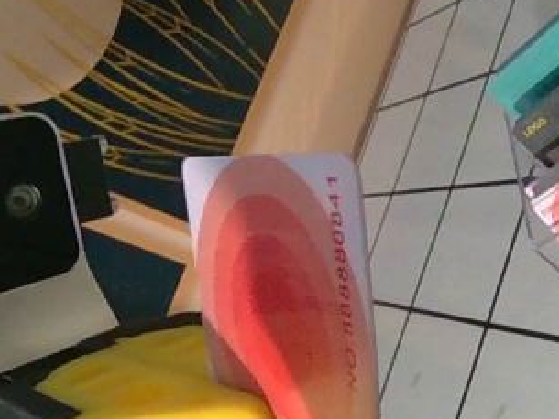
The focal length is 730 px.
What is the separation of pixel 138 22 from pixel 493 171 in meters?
0.437

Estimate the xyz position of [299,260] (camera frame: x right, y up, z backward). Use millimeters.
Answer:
(3, -7, -104)

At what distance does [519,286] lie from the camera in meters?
0.432

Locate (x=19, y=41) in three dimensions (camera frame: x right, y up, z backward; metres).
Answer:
(-0.255, 0.166, -0.741)

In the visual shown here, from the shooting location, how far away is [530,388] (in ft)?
1.278

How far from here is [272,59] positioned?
82.3 centimetres

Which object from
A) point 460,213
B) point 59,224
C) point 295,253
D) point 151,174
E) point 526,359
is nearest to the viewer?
point 295,253

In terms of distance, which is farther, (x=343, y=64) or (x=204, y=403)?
(x=343, y=64)

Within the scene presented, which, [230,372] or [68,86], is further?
[68,86]

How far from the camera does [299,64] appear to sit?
2.733 ft

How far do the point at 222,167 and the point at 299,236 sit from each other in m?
0.018

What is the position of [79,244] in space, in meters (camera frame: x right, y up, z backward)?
(-0.050, -0.009, -0.189)

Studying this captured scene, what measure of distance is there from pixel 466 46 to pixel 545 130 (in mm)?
277

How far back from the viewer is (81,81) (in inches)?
29.84

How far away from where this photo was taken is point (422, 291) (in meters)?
0.535

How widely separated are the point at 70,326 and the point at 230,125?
629 mm

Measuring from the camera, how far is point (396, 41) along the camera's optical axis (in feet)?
2.621

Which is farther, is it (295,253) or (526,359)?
(526,359)

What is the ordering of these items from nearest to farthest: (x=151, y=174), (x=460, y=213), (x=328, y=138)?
(x=460, y=213)
(x=151, y=174)
(x=328, y=138)

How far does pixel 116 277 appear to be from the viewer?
0.762 meters

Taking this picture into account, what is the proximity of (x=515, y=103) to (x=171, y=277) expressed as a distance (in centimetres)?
47.4

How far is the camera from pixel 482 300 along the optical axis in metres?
0.460

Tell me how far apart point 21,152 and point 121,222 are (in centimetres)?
59.3
